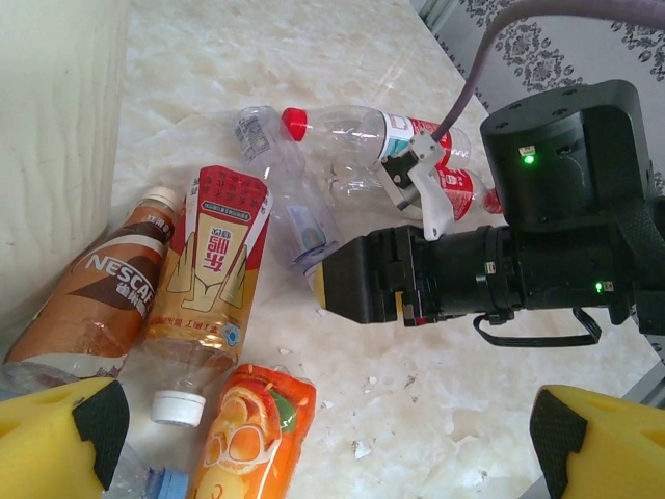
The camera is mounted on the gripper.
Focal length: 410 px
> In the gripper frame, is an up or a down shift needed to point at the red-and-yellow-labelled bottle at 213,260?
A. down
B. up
A.
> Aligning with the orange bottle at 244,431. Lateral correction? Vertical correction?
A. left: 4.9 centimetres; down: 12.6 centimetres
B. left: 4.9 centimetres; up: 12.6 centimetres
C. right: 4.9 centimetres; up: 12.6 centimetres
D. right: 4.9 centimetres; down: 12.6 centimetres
A.
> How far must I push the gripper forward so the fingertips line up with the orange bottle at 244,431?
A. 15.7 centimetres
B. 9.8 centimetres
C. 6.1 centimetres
B.
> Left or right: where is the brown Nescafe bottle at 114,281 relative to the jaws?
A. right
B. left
B.
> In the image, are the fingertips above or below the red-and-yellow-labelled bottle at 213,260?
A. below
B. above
A.
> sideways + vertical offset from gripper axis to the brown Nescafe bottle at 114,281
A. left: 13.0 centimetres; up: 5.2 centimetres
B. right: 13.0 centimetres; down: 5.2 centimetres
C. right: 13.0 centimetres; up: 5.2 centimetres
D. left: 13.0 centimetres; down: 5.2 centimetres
D.
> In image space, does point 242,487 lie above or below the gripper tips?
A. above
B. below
B.
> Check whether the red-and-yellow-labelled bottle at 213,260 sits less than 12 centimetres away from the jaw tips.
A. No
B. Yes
A.
